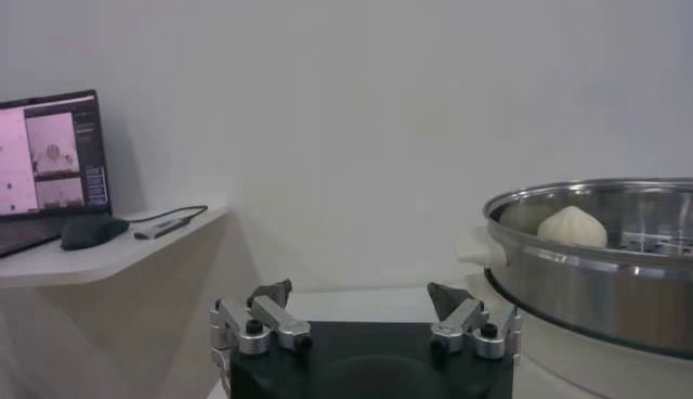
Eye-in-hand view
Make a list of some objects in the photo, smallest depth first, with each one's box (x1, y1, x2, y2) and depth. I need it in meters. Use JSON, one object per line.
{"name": "metal steamer pot", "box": [484, 179, 693, 359], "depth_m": 0.239}
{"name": "white steamed bun", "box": [537, 206, 607, 247], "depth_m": 0.425}
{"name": "black computer mouse", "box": [61, 215, 130, 250], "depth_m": 0.526}
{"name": "black laptop", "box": [0, 90, 110, 256], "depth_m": 0.750}

